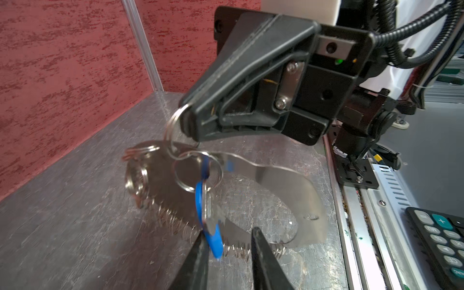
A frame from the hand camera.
end effector lateral offset to the key tag at 209,233 (m; positive means left): 0.011
the key tag at 209,233 above/below tool axis (wrist cam) (m; use signs: + is up): 0.012
the key tag at 209,233 camera range (m): 0.083
